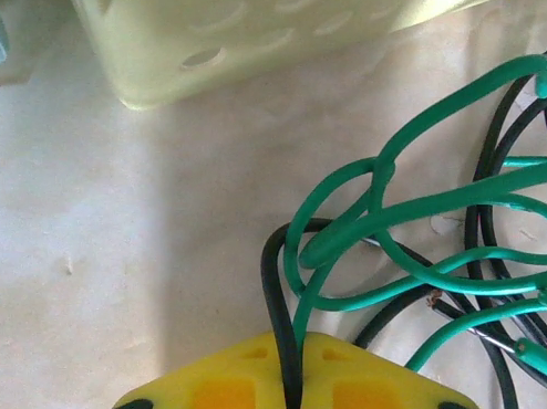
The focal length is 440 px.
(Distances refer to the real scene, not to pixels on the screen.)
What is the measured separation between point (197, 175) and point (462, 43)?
0.088 metres

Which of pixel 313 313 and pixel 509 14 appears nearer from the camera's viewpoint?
pixel 313 313

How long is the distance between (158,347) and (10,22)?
74 millimetres

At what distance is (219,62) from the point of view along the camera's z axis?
0.272ft

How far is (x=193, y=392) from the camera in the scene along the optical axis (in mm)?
69

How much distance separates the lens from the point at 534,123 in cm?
12.9

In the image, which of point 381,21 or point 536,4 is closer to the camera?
point 381,21

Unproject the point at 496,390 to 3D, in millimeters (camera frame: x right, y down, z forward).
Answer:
(57, 48, 110)

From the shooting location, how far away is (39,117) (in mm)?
90

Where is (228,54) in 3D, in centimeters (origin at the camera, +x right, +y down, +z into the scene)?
(-0.8, -2.8, 8.1)

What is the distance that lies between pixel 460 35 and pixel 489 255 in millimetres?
66

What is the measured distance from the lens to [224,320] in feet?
0.307

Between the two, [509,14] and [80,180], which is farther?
[509,14]

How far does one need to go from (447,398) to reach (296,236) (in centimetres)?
4.0

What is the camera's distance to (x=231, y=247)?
9.7 cm

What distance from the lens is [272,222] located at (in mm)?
100

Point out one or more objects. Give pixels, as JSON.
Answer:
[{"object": "green cable", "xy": [444, 198]}, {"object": "black cable", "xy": [274, 282]}]

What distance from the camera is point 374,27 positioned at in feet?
0.346
